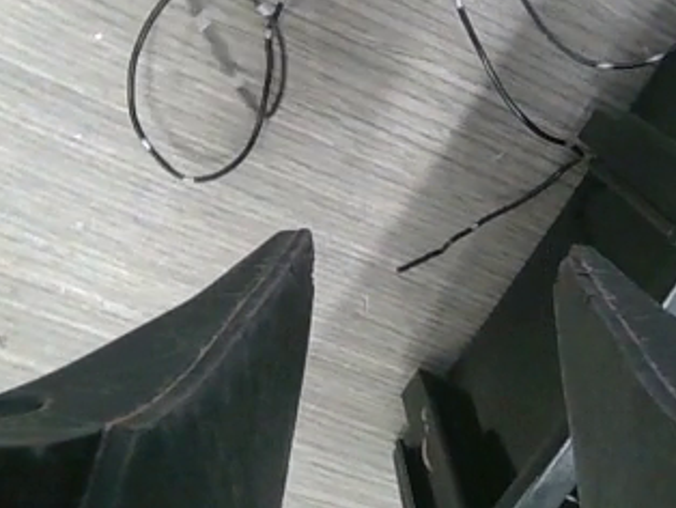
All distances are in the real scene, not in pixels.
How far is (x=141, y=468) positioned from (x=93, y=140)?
15.7cm

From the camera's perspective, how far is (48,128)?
21.5cm

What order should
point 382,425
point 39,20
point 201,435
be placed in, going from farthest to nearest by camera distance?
point 382,425, point 39,20, point 201,435

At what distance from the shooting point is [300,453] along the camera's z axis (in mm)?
260

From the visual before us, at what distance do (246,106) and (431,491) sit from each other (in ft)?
0.355

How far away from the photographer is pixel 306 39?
8.25 inches

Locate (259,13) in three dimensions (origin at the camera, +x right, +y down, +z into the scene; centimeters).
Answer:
(-1.9, -5.9, 20.6)

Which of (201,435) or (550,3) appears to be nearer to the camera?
(201,435)

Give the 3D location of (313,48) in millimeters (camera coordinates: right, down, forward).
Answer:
(-6, -52, 211)

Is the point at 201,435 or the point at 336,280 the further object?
the point at 336,280

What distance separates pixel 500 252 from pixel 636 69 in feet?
0.208

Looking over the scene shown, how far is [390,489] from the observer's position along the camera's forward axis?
268 millimetres

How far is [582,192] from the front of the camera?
0.732 ft

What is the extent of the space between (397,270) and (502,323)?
0.107ft

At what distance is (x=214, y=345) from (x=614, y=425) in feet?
0.158

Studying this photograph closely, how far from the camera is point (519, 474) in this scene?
0.180 meters

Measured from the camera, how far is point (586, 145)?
0.225 metres

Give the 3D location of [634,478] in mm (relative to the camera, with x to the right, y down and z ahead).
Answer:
(32, 24, 91)

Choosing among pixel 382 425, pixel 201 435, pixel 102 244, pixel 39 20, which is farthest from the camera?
pixel 382 425

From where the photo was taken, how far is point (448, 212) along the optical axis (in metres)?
0.232

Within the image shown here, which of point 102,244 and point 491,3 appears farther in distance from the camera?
point 102,244

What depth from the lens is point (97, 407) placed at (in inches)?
3.09

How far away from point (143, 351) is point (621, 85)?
6.57 inches
